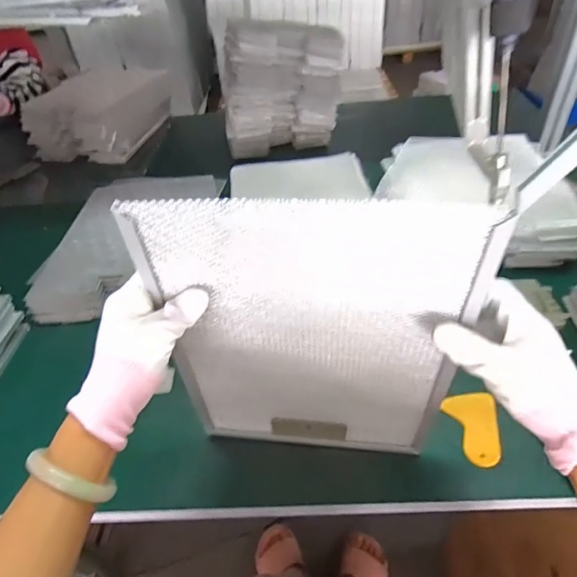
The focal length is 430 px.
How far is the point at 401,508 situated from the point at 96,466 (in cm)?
32.6

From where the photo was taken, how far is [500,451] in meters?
0.485

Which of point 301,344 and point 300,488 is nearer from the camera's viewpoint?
point 301,344

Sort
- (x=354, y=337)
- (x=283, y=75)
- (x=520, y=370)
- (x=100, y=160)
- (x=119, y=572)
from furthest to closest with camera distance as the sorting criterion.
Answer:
1. (x=119, y=572)
2. (x=100, y=160)
3. (x=283, y=75)
4. (x=354, y=337)
5. (x=520, y=370)

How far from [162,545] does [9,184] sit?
3.690 ft

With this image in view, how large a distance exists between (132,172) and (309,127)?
0.462m

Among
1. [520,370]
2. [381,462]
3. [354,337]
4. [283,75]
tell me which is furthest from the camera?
[283,75]

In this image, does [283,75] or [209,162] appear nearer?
[283,75]

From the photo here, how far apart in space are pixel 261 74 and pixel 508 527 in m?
1.043

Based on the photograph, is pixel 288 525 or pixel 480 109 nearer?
pixel 480 109

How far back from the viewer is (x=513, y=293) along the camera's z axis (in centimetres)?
31.7

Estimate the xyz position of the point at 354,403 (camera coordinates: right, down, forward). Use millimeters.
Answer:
(72, 126, 471)

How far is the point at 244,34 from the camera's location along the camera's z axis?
957 mm

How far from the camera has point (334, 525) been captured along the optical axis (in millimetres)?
1172

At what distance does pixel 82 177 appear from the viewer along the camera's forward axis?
1344mm

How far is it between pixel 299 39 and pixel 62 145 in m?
0.688

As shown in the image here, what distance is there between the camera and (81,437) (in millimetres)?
302

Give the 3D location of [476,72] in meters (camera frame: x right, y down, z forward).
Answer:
(0.158, -0.182, 0.363)

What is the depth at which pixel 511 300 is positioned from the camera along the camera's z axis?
12.46 inches

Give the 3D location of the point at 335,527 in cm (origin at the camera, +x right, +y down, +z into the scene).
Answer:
(12.8, 65.0, 117.0)

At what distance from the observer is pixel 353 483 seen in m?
0.508

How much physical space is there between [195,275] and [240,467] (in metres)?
0.305

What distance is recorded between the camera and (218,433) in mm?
515
